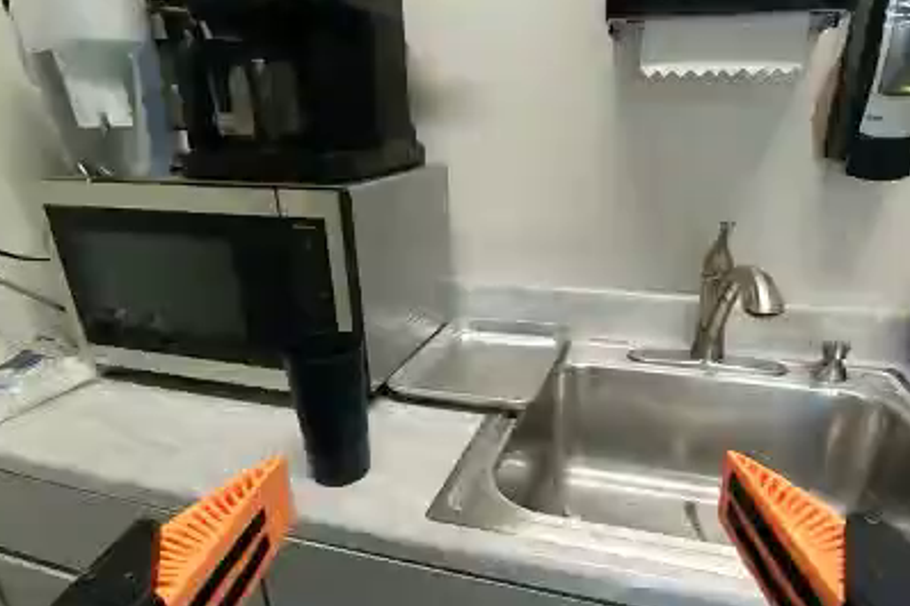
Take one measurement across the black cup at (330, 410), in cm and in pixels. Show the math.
Physical span: about 7.7 cm
Edge pixels: (298, 415), (368, 406)
Span in pixels = sqrt((368 - 298)^2 + (415 - 406)^2) = 71 px
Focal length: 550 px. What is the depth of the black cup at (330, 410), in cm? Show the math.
Distance from the camera = focal length * physical span / span in pixels = 550 * 7.7 / 71 = 59.6 cm
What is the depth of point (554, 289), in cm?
106.6
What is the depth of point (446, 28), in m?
0.958
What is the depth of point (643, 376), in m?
0.934
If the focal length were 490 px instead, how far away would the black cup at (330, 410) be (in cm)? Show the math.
Distance from the camera = focal length * physical span / span in pixels = 490 * 7.7 / 71 = 53.1 cm
